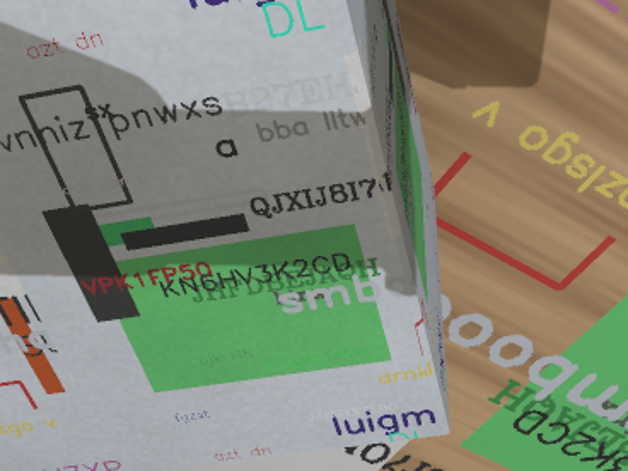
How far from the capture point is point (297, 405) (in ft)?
0.41

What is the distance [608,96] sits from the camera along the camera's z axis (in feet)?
0.52

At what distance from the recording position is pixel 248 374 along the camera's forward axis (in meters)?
0.12

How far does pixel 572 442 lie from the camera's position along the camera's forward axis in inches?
8.16

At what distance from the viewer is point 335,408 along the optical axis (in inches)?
4.94

